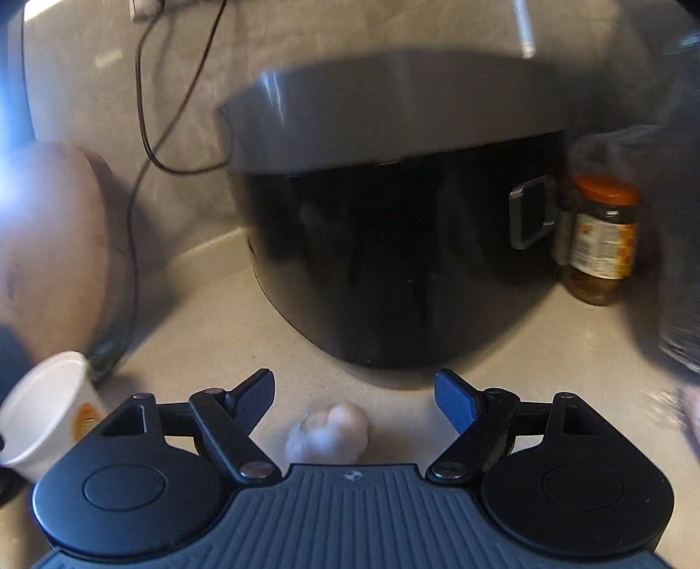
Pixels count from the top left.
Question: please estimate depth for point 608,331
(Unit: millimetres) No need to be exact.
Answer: 241 millimetres

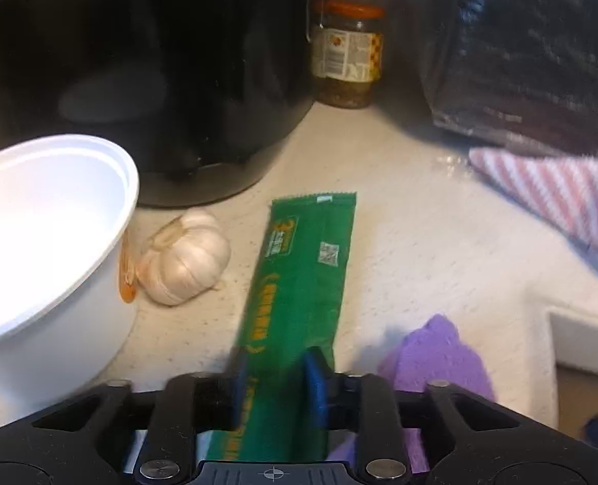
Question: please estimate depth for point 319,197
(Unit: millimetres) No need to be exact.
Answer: 241 millimetres

